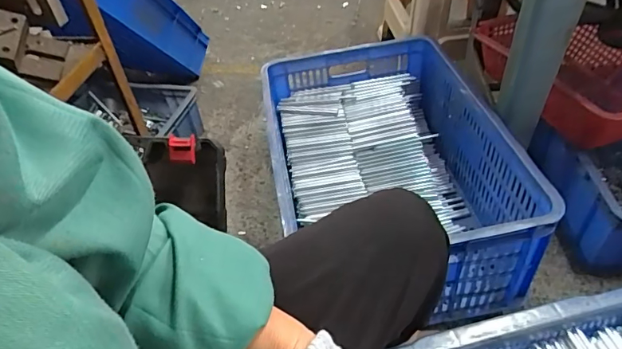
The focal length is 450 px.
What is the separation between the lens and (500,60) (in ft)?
3.769

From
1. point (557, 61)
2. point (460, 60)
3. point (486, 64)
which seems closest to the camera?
point (557, 61)

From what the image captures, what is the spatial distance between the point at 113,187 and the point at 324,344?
0.554ft

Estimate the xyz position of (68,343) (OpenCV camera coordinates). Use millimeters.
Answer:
(-87, 61, 163)

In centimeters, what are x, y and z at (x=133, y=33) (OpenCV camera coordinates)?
(-46.7, -37.3, 119.7)

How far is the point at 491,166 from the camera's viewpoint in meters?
0.885

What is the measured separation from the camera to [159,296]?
0.948 ft

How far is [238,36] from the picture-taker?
1.782 metres

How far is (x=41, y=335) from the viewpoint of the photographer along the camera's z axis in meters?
0.155

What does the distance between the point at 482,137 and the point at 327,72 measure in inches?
17.64

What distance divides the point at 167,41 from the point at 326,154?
651 mm

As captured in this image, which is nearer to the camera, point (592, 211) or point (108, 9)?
point (592, 211)

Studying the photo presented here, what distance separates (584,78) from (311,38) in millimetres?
954

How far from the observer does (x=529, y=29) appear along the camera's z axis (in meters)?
0.839

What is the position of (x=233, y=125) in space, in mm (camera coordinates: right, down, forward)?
(-226, -142, 1320)

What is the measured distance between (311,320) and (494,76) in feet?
3.575

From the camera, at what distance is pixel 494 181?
882 mm

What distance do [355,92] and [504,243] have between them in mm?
574

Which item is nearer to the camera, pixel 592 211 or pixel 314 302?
pixel 314 302

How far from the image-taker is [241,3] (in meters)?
2.041

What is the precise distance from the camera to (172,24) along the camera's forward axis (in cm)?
134.5

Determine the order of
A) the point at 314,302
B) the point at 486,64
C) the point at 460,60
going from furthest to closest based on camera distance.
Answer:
the point at 460,60, the point at 486,64, the point at 314,302

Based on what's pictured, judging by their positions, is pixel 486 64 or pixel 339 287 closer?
pixel 339 287
